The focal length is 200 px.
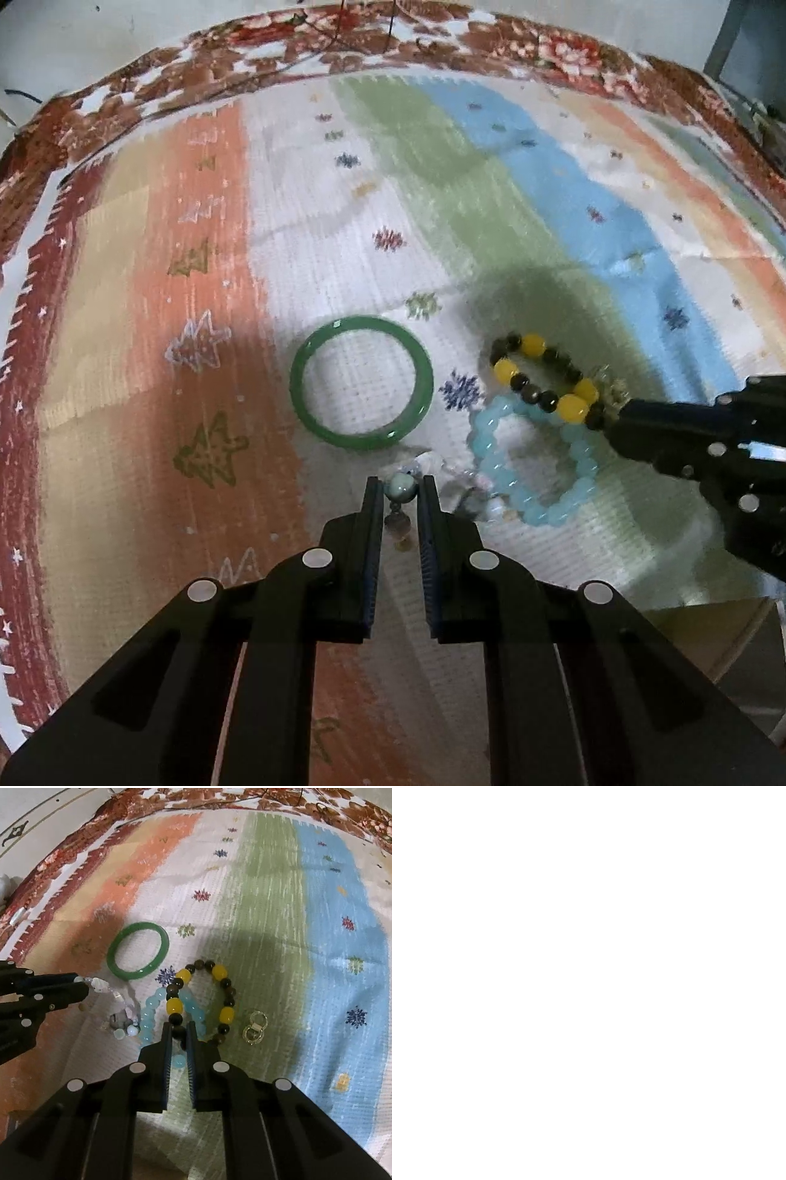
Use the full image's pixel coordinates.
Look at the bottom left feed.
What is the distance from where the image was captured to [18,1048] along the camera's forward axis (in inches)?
2.88

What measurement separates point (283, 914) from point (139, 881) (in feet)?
0.695

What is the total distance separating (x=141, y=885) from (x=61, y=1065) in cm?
26.1

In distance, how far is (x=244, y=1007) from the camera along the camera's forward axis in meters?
0.168

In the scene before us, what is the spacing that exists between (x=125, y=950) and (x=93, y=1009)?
0.249ft

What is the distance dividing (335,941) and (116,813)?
81.7 cm

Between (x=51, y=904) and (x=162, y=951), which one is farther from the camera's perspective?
(x=51, y=904)

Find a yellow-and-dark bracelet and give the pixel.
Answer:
(203,998)

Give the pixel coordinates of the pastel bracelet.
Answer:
[117, 998]

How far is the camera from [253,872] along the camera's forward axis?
24.3 centimetres

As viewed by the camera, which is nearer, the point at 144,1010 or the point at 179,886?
the point at 144,1010

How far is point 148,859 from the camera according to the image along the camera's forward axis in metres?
0.299

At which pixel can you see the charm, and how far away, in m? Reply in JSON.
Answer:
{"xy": [254, 1029], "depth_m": 0.159}

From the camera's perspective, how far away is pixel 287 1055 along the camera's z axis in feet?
0.474

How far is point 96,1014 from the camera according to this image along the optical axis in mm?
186

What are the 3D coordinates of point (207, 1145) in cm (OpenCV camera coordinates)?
(1.2, 13.0, 12.2)

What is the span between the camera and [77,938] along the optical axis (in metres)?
0.242

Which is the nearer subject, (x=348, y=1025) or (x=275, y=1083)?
(x=275, y=1083)

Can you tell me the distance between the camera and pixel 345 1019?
0.470 feet

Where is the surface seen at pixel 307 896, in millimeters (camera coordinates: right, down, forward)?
(146, -110, 210)
